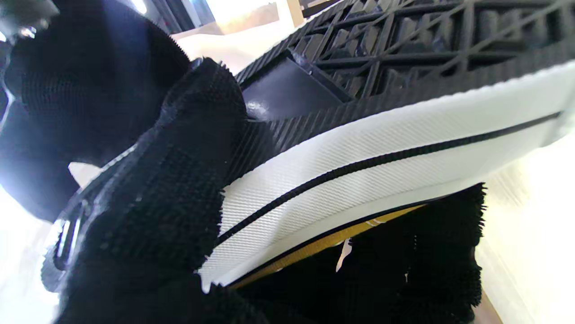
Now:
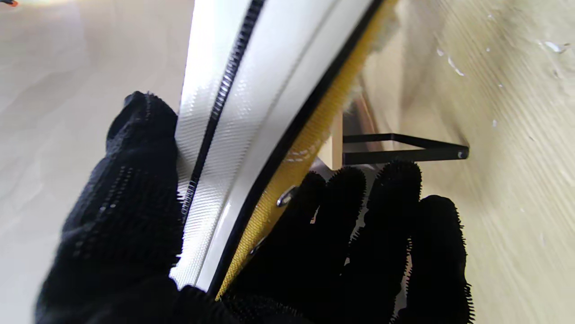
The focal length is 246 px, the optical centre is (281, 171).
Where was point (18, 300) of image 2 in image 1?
out of view
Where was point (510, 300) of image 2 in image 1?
out of view
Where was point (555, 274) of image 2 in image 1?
out of view
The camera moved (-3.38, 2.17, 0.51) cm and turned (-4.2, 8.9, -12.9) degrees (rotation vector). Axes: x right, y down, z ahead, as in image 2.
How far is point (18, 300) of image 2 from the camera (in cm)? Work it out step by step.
Same point in image 1: out of view, so can't triangulate
Depth ≈ 33.9 cm
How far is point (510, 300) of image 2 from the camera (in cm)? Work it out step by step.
Same point in image 1: out of view, so can't triangulate
Depth ≈ 23.1 cm
